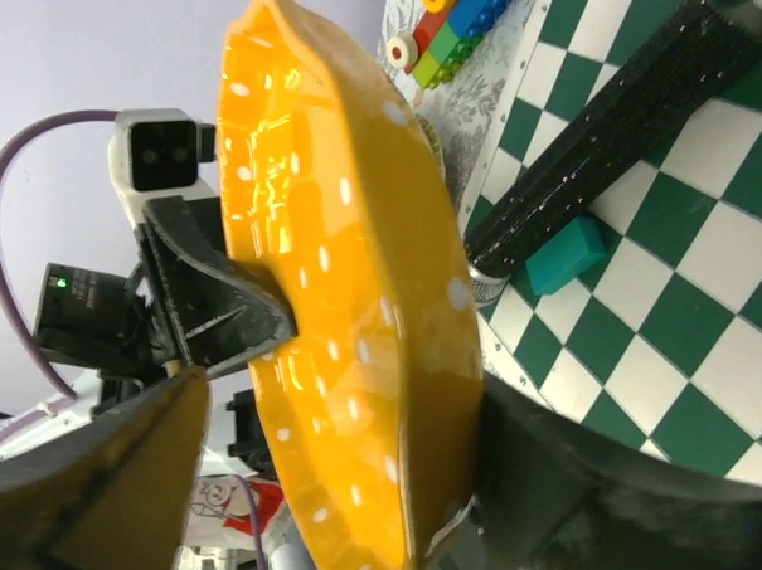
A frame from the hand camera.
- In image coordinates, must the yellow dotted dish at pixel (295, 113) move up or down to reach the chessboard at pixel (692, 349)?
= down
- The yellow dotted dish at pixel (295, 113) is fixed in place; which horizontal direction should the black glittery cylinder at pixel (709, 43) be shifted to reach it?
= left
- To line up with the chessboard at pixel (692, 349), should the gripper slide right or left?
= right
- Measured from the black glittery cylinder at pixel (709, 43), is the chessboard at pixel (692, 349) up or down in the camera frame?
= down
